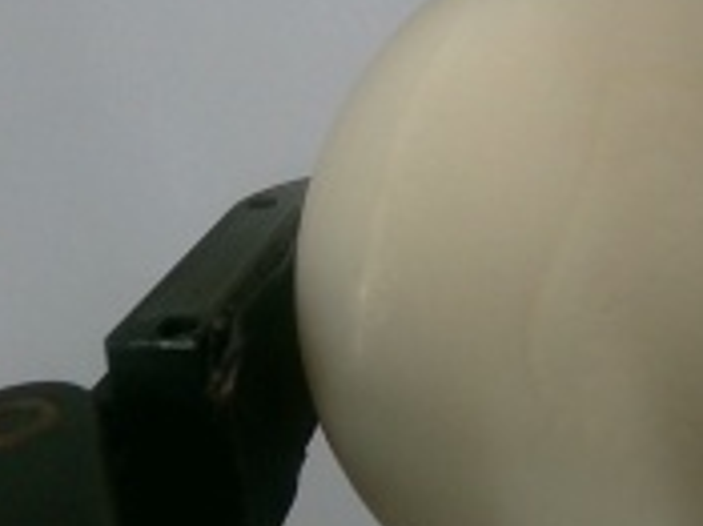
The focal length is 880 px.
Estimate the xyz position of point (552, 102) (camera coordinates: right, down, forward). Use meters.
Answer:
(0.014, -0.011, 0.060)

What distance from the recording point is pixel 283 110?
7.88 inches

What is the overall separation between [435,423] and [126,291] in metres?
0.16

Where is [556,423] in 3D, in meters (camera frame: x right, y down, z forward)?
(0.014, 0.011, 0.061)

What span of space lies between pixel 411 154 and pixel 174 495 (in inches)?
1.21

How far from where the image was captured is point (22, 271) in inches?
8.57

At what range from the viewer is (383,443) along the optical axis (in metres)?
0.07

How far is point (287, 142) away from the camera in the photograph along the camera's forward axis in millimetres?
201

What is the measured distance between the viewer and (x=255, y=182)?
204mm

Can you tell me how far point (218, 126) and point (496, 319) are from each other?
0.15 metres

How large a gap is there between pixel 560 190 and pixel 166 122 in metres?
0.16

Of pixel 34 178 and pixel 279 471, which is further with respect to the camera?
pixel 34 178

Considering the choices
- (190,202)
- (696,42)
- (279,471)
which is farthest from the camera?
(190,202)

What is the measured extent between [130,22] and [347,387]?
6.19 inches

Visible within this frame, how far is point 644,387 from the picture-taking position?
59 millimetres

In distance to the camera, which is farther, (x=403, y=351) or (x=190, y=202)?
(x=190, y=202)

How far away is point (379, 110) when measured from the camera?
67mm

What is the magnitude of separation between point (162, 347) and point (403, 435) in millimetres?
18

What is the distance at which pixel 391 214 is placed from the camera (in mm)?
64

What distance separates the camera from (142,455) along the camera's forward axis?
6.9 centimetres

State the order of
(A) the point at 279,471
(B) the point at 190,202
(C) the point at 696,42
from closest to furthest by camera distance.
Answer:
(C) the point at 696,42 < (A) the point at 279,471 < (B) the point at 190,202

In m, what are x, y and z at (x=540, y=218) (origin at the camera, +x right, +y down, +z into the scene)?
(0.013, -0.003, 0.060)

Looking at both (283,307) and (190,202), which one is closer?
(283,307)
